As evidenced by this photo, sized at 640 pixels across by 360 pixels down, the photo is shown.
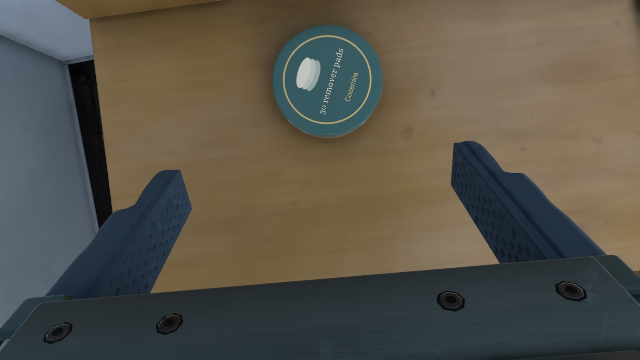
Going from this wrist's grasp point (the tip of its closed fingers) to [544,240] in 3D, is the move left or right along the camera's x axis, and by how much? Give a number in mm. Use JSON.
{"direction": "right", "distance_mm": 58}

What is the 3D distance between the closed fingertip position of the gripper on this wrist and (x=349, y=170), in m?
0.096

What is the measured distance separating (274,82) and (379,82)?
0.204 ft

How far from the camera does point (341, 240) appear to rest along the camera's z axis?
0.848 ft

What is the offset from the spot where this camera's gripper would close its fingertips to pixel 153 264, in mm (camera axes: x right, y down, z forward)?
(-54, 29, -35)

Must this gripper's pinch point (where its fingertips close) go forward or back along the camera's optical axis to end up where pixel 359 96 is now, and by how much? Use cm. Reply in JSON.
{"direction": "forward", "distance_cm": 6.8}

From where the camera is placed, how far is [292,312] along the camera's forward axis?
0.070 m

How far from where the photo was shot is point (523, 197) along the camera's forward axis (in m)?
0.117

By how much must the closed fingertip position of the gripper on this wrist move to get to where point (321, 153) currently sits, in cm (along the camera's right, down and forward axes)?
(0.2, -1.6, 9.4)

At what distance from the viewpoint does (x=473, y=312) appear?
0.217ft

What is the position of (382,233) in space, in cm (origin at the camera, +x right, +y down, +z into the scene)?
(4.1, 3.5, 25.7)

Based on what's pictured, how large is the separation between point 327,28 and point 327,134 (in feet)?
0.206

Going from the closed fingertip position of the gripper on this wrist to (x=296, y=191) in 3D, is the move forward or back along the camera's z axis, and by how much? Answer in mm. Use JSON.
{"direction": "forward", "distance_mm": 95}

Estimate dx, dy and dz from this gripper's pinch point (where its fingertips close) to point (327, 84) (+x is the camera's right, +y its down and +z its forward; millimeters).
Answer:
(5, -55, 68)

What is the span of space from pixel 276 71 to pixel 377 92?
0.061 metres

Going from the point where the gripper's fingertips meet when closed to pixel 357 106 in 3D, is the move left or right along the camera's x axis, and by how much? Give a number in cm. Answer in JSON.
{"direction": "right", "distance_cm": 2.3}

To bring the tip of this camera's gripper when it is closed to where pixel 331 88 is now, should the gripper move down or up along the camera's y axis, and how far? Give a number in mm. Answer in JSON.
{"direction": "up", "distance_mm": 53}

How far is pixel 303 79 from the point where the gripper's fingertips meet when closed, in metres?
0.091

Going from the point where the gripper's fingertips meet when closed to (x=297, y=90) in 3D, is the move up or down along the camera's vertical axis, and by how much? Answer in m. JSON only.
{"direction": "up", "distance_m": 0.052}

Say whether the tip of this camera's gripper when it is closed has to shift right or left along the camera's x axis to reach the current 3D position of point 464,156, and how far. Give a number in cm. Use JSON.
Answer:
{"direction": "right", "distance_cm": 5.5}
